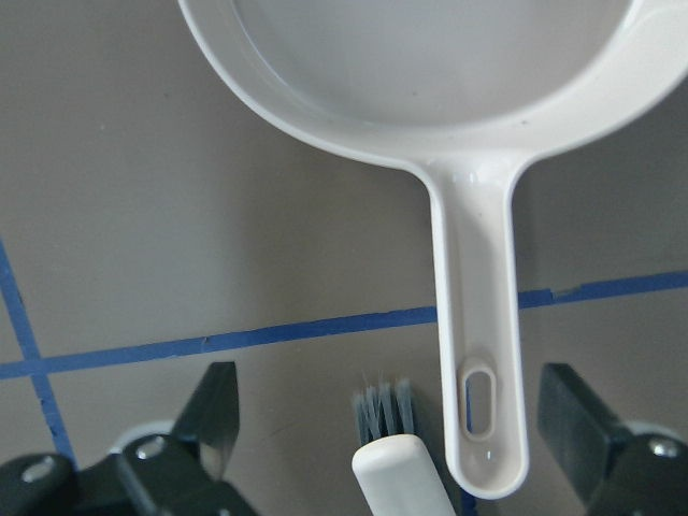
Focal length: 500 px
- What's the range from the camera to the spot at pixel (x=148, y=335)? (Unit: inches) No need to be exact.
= 11
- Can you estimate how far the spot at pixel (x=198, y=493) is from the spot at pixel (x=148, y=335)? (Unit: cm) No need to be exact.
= 21
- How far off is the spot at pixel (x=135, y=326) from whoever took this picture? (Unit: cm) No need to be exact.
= 27
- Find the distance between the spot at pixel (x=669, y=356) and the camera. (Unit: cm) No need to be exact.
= 28
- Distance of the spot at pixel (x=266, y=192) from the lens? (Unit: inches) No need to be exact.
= 10
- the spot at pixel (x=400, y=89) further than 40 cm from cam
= no
